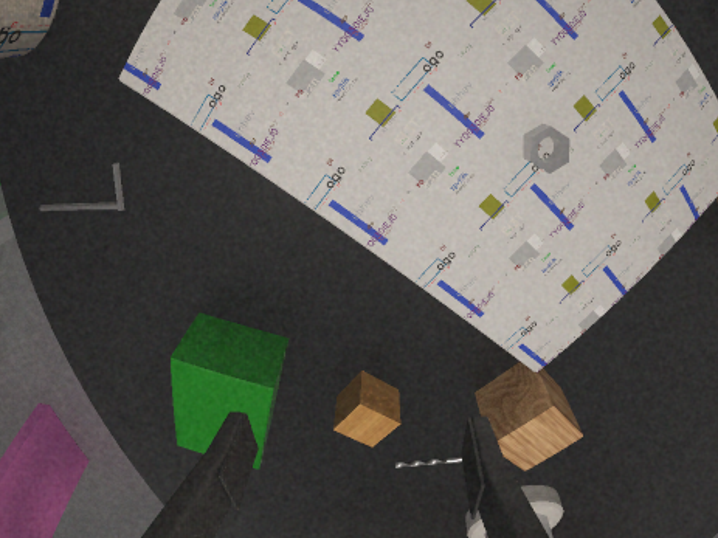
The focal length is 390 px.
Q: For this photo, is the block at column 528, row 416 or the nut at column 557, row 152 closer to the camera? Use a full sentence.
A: Of the two, the block at column 528, row 416 and the nut at column 557, row 152, the one nearest the camera is the nut.
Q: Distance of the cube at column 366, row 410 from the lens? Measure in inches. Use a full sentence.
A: The depth of the cube at column 366, row 410 is 7.3 in.
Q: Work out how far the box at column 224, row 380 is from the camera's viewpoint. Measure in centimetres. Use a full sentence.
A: From the lens, the box at column 224, row 380 is about 16.3 cm away.
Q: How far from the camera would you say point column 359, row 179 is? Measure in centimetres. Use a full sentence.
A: Point column 359, row 179 appears at a camera distance of 14.5 cm.
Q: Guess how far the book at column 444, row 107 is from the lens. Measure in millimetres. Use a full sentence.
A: The book at column 444, row 107 sits 130 mm from the camera.
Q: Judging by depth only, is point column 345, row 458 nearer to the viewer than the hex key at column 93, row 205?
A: no
